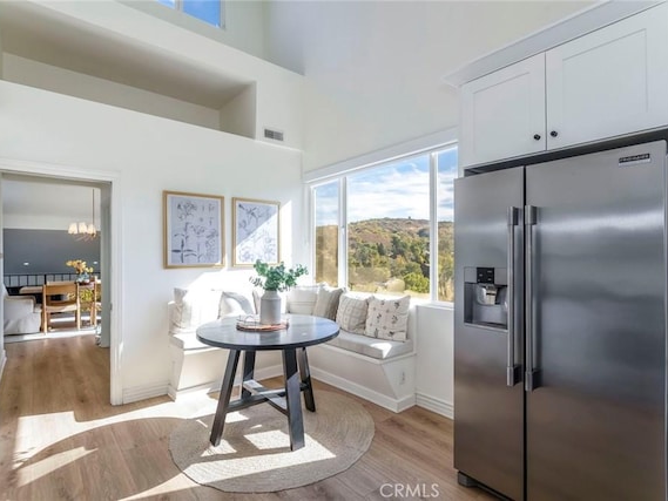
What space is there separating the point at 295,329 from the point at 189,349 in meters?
1.19

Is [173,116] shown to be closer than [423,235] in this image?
No

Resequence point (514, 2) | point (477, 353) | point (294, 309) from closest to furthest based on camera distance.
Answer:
point (477, 353) < point (514, 2) < point (294, 309)

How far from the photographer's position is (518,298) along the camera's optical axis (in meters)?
1.88

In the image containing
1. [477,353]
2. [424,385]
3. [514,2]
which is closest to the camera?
[477,353]

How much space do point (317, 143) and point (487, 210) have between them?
2.84m

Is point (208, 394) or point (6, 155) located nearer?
point (6, 155)

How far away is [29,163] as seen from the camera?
3.00m

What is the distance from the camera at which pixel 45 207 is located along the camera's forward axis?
8300 millimetres

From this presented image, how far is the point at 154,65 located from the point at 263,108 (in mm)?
1183

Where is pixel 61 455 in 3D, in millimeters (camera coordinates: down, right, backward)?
(1345, -1782, -2471)

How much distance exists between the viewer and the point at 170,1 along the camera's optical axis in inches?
176

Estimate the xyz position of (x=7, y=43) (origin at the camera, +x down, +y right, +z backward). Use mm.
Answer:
(-1944, -3071, -3557)

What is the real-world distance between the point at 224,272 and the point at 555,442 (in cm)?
331

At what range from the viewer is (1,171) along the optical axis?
2970 millimetres

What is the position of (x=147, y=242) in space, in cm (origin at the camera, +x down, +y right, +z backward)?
(-8, -178, -359)

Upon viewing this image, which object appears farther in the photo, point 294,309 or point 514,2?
point 294,309

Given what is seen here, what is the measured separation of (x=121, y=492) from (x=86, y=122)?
2.89 meters

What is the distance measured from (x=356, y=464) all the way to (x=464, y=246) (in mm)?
1518

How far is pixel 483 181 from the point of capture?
208 cm

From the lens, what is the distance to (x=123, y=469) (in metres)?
2.32

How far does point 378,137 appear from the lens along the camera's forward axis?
3708mm

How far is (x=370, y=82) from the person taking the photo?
12.4 ft
